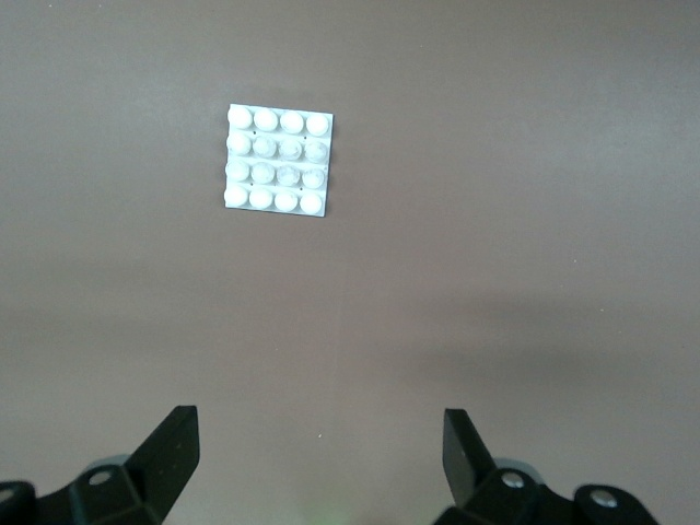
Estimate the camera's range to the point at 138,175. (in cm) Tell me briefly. 53.9cm, roughly.
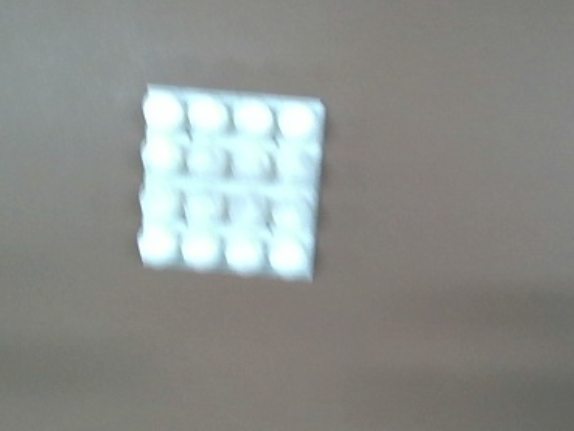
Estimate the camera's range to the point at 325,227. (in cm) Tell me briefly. 44.4cm, roughly.
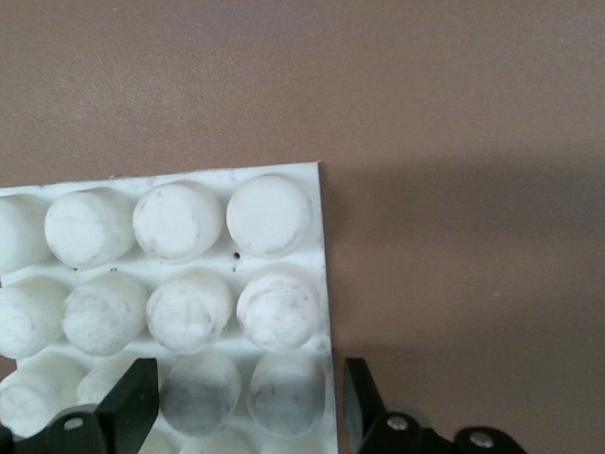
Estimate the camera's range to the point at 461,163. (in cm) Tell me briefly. 15.0cm, roughly.
